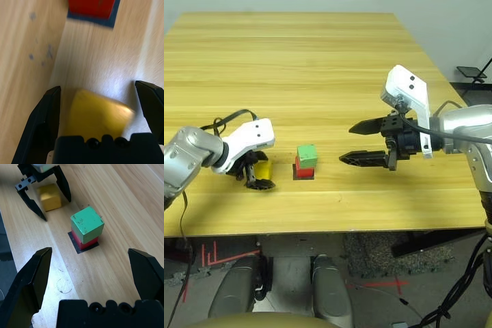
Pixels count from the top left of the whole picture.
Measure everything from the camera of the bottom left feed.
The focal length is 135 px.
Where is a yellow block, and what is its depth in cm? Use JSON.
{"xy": [49, 196], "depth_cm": 27.9}
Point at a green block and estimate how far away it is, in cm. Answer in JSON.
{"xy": [86, 224], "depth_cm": 21.4}
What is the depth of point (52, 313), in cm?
23.2
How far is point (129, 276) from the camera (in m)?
0.25
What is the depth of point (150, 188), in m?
0.33
